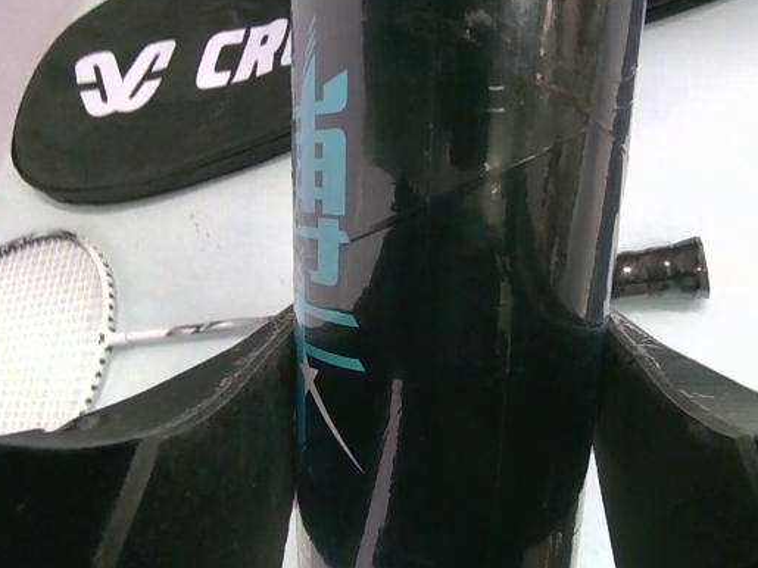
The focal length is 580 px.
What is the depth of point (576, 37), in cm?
9.1
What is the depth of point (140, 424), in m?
0.072
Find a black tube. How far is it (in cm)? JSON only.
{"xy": [470, 19], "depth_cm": 8.6}
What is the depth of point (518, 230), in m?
0.093
